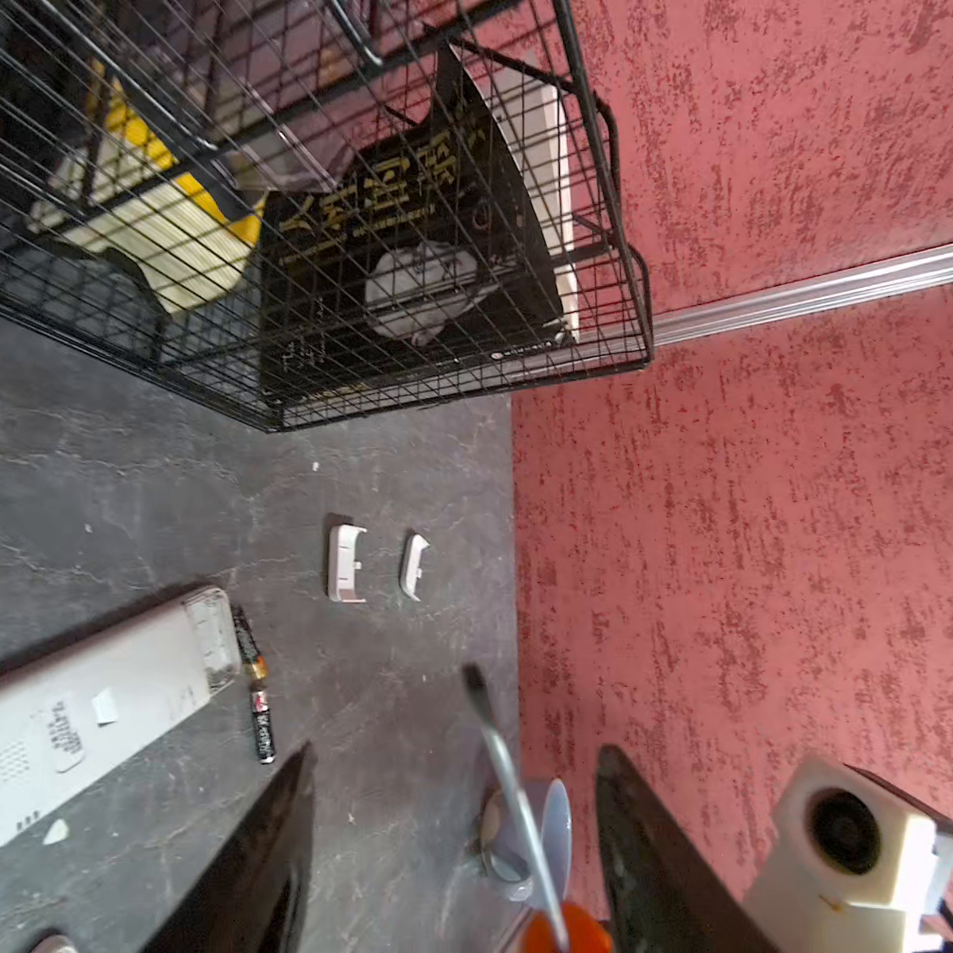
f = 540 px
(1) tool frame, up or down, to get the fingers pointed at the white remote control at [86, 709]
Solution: down
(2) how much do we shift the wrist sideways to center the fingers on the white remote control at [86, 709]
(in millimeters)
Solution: left: 155
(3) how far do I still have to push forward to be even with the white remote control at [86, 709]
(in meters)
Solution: 0.103
